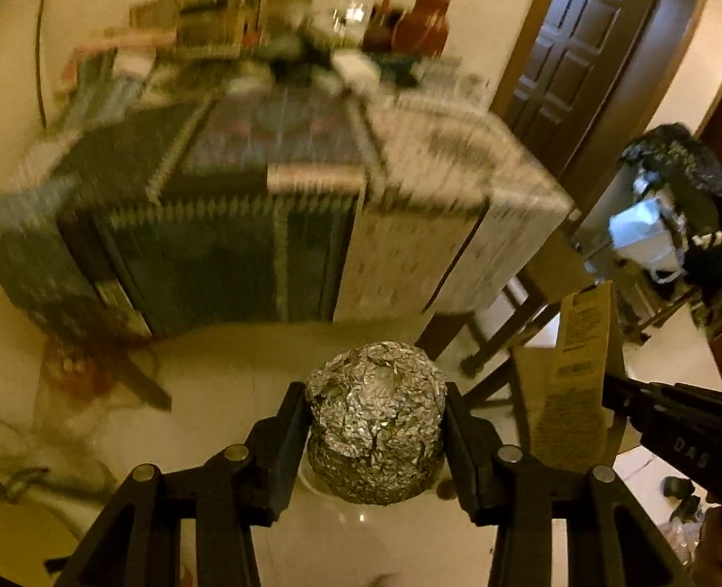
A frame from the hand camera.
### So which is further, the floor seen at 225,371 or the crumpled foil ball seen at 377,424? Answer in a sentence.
Comparing how far the floor seen at 225,371 and the crumpled foil ball seen at 377,424 are from the camera, the farther is the floor.

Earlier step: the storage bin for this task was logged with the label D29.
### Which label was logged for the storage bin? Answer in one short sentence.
The storage bin was logged with the label D29.

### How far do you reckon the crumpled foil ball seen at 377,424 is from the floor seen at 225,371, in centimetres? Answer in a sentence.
The estimated distance from the floor seen at 225,371 to the crumpled foil ball seen at 377,424 is 89.9 centimeters.

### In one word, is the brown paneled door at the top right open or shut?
Shut

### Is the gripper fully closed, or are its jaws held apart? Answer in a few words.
Open, jaws held apart

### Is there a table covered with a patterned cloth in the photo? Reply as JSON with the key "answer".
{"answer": "yes"}

